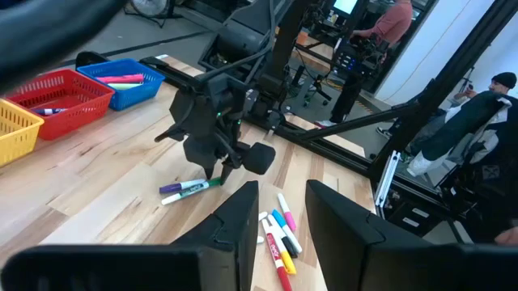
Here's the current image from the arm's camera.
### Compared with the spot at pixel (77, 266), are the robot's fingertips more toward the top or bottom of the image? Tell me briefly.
The robot's fingertips are nearer the top of the image than the spot at pixel (77, 266).

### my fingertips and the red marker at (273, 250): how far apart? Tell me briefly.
Something like 0.340 m.

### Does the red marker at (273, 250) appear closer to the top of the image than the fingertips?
No.

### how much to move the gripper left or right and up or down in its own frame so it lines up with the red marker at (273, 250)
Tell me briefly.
Shift 0.010 m to the right and 0.240 m down.

